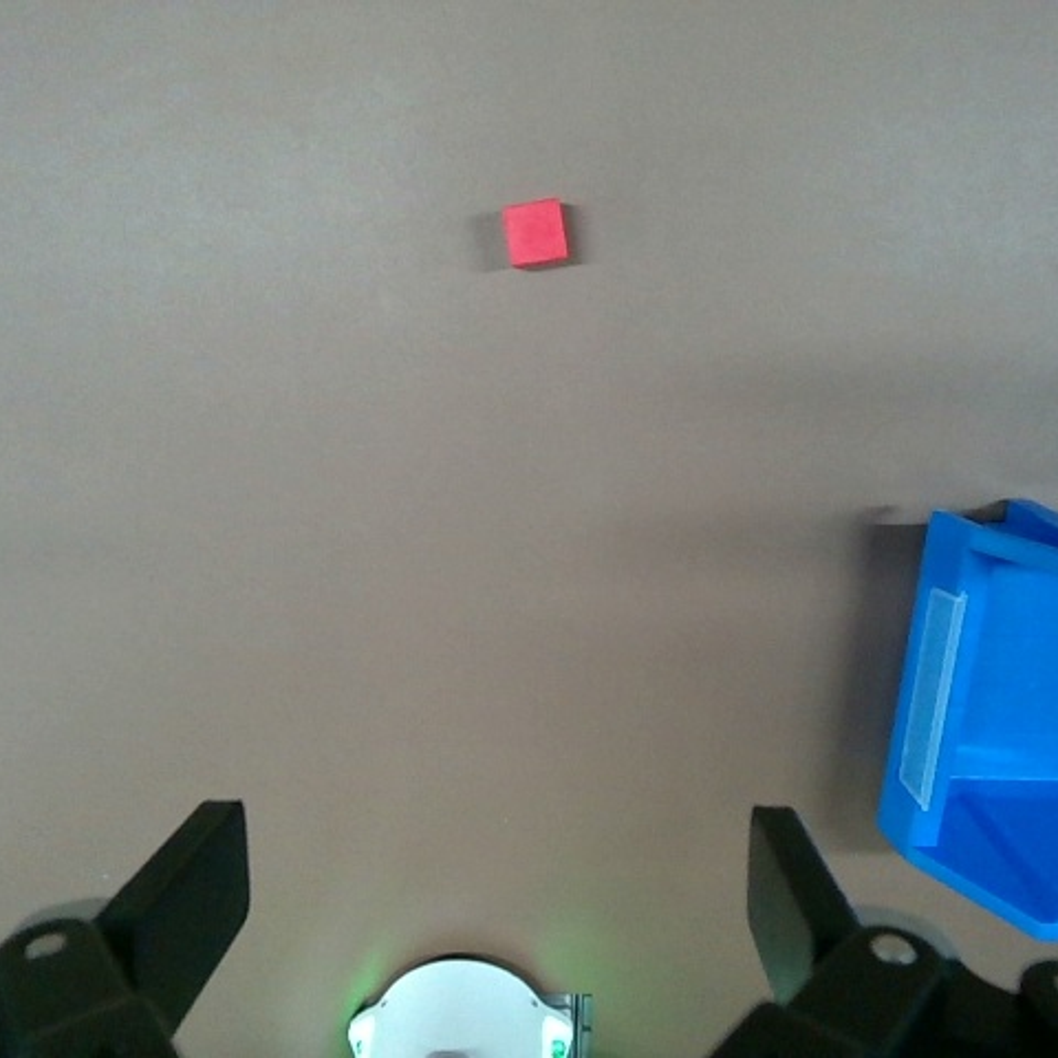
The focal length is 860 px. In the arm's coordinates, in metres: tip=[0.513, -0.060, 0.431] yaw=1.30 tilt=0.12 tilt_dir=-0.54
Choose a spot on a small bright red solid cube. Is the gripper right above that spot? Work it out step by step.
Small bright red solid cube: at (534, 225)
Where the gripper would land: (558, 502)
Gap right in the picture ≈ -0.010 m
Gap up in the picture ≈ 0.174 m
Picture right, in the arm's axes = (cos(yaw), sin(yaw)) = (cos(1.30), sin(1.30)) = (0.267, 0.964)
Picture up, in the arm's axes = (-sin(yaw), cos(yaw)) = (-0.964, 0.267)
Move = gap right × picture right + gap up × picture up = -0.010 × (0.267, 0.964) + 0.174 × (-0.964, 0.267) = (-0.170, 0.037) m
Goal = tip + move = (0.513, -0.060) + (-0.170, 0.037) = (0.343, -0.023) m
Distance to move = √((-0.170)² + 0.037²) = 0.174 m
Lined up (within 0.02 m)? 0.174 ≥ 0.02, so no
